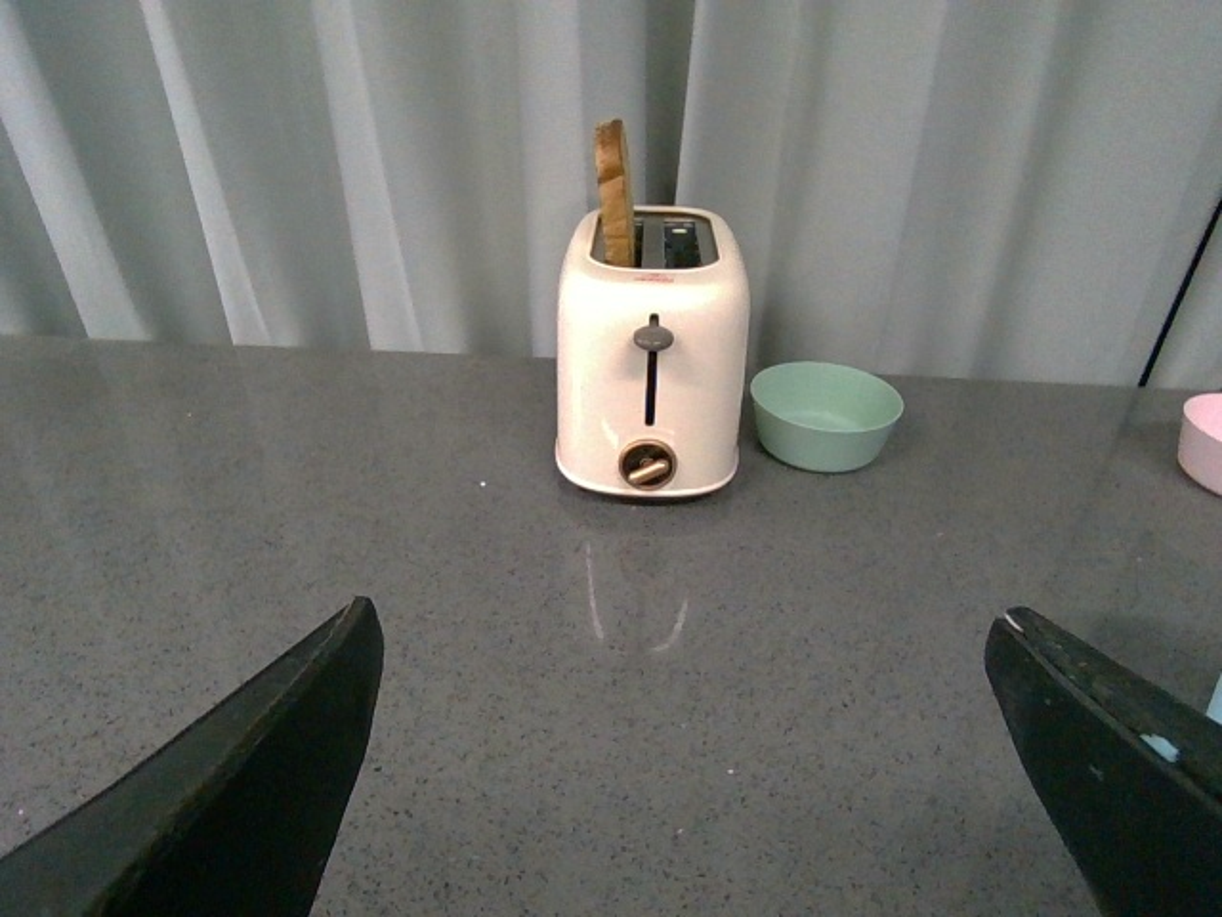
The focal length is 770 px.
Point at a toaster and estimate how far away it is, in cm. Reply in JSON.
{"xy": [652, 335], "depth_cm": 45.9}
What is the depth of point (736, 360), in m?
0.496
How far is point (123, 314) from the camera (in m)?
0.777
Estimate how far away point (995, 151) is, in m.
0.642
